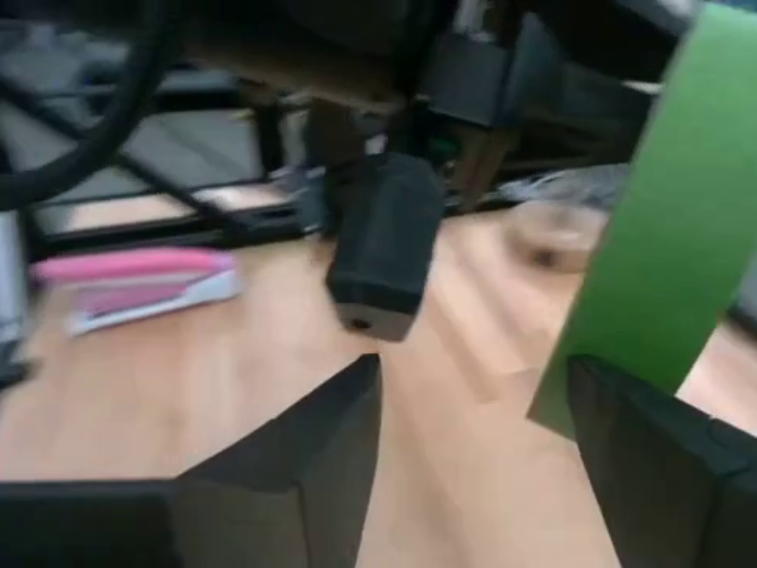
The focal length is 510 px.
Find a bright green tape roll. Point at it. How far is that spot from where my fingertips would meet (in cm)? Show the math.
Where the fingertips would meet: at (483, 374), depth ≈ 10.9 cm
Bright green tape roll: at (719, 149), depth ≈ 9.0 cm
Forward = object depth - fingertip depth = 9.0 - 10.9 = -1.9 cm
Right of the fingertips ≈ 4.0 cm
Down from the fingertips ≈ -4.3 cm
Total distance = sqrt(forward^2 + right^2 + down^2) = sqrt((-1.9)^2 + 4.0^2 + (-4.3)^2) = 6.2 cm
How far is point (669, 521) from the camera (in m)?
0.072
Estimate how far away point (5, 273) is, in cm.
52.2
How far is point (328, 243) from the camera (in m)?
0.679
